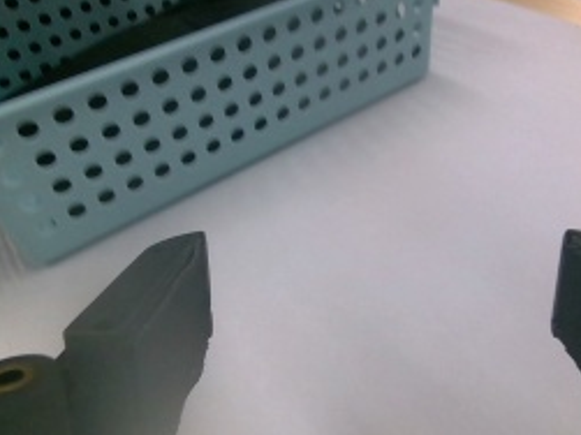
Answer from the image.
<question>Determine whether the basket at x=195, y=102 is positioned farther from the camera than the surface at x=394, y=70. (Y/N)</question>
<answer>N</answer>
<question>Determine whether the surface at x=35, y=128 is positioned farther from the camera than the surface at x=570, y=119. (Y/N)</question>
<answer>N</answer>
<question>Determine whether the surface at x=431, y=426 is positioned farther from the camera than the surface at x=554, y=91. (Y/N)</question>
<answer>N</answer>
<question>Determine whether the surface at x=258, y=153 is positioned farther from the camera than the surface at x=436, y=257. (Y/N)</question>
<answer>Y</answer>
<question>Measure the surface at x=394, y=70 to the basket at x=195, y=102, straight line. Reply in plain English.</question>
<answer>A straight line from the surface at x=394, y=70 to the basket at x=195, y=102 would be 0.136 m long.</answer>
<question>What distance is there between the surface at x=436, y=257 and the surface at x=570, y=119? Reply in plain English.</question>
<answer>From the surface at x=436, y=257 to the surface at x=570, y=119 it is 0.137 m.</answer>
